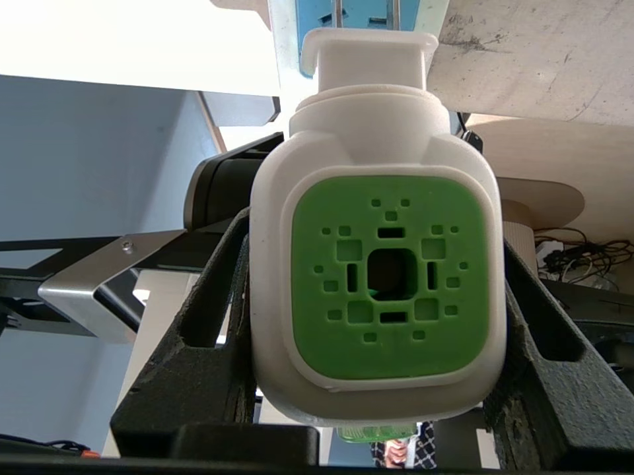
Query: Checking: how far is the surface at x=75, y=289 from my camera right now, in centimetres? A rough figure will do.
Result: ~38 centimetres
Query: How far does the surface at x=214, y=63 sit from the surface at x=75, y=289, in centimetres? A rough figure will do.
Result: ~27 centimetres
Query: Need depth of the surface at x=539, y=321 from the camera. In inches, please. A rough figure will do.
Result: ~4 inches
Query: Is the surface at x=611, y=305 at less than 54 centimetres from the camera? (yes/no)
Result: Yes
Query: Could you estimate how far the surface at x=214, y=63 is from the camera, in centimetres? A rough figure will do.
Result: ~21 centimetres
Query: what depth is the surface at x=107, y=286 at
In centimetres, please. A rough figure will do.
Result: ~38 centimetres
